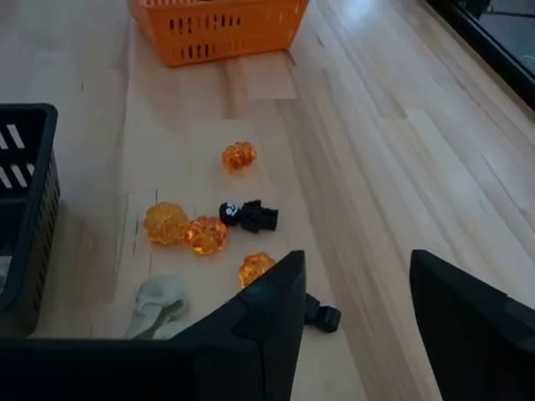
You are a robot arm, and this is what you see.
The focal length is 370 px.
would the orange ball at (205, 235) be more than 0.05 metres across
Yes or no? no
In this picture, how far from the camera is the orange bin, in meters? approx. 0.296 metres
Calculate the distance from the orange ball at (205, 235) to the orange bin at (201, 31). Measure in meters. approx. 0.187 metres
